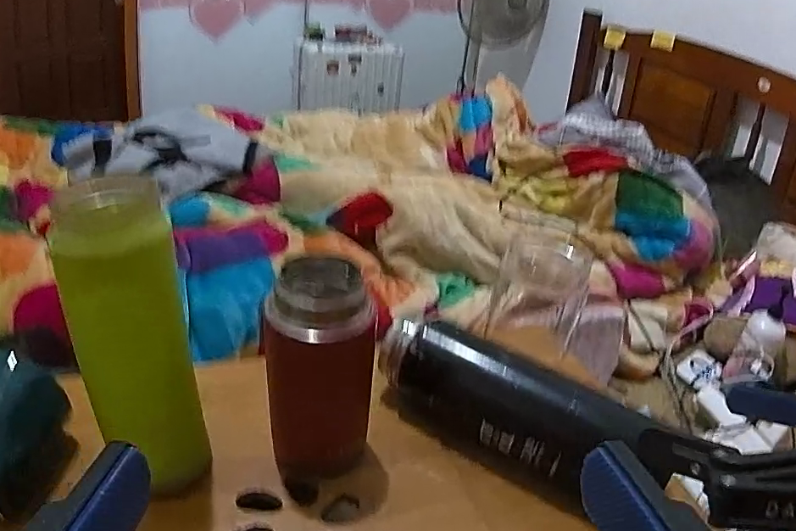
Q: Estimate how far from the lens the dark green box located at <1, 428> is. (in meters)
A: About 0.240 m
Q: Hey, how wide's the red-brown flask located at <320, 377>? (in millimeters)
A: About 57 mm
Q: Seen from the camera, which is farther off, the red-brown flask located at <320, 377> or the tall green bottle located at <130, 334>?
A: The red-brown flask
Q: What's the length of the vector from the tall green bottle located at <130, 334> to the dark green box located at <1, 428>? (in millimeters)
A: About 117 mm
